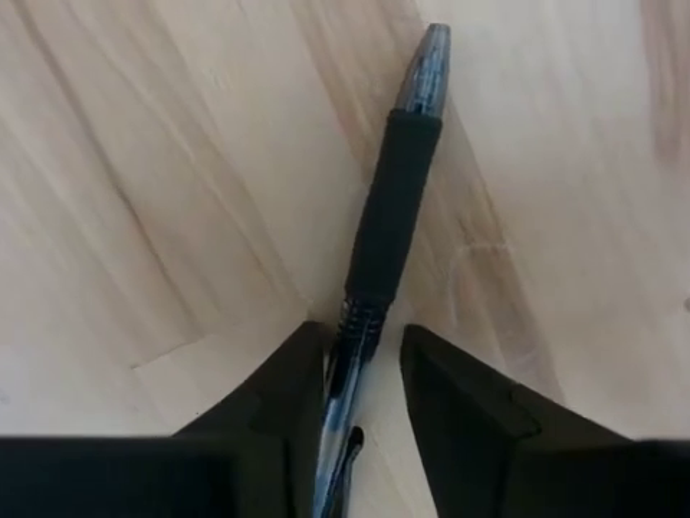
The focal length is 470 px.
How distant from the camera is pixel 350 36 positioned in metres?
0.07

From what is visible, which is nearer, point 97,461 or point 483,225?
point 97,461

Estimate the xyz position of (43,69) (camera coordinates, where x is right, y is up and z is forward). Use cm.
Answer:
(-4.6, 2.9, 6.7)

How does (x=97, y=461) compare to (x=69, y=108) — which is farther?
(x=69, y=108)

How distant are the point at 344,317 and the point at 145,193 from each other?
0.04 metres

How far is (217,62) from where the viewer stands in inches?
2.63

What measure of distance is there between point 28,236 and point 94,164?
0.058ft

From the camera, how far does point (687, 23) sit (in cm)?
7.1

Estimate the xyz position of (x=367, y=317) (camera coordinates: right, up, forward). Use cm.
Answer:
(0.3, -1.0, 7.7)

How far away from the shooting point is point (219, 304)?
3.08 inches

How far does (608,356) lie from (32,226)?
0.340 feet

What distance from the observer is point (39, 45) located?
66 millimetres

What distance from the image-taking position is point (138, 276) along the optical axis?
75 mm

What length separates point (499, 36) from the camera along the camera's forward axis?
0.224 ft

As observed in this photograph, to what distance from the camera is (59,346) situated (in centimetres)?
7.8

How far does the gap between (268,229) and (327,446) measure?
0.04m

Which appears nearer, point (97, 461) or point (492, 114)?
point (97, 461)

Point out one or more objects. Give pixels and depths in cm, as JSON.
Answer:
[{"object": "black pen", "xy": [388, 203], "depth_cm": 7.1}]
